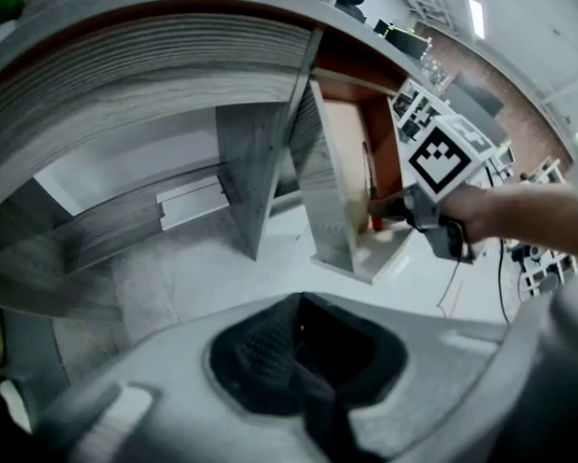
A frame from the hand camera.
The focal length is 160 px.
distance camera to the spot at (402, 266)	85.2 cm
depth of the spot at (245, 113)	22.9 cm
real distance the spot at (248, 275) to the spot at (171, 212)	37.4 cm
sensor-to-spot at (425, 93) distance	106.0 cm
